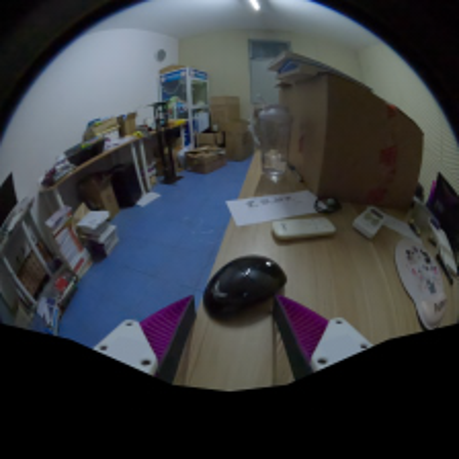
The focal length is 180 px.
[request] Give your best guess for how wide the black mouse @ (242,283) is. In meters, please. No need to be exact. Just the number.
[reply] 0.05
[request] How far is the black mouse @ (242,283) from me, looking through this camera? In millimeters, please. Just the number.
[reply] 188
